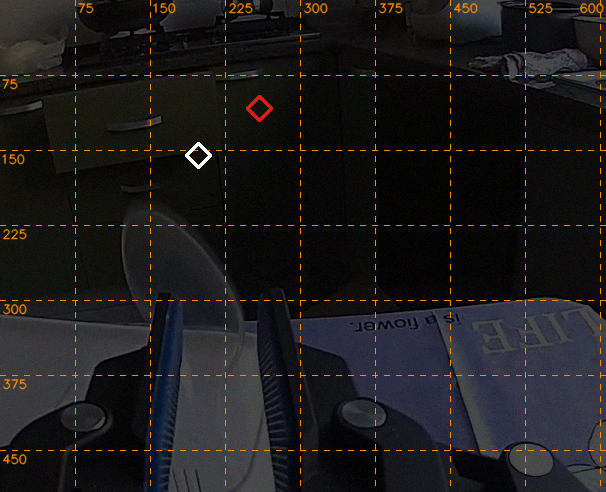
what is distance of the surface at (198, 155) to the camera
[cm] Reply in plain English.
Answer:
From where the picture was taken, the surface at (198, 155) is about 161.8cm away.
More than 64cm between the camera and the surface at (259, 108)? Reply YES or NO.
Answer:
YES.
